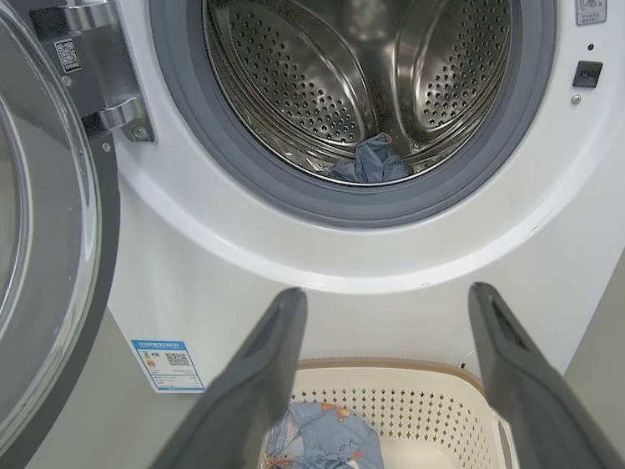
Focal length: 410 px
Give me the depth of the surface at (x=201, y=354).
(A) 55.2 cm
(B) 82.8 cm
A

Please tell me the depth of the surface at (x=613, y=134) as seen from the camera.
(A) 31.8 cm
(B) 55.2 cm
A

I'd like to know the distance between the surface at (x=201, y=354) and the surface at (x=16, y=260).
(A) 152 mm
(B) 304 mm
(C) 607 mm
B

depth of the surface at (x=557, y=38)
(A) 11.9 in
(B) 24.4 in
A

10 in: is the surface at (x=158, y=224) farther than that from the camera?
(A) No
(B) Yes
B

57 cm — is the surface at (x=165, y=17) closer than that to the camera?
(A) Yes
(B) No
A

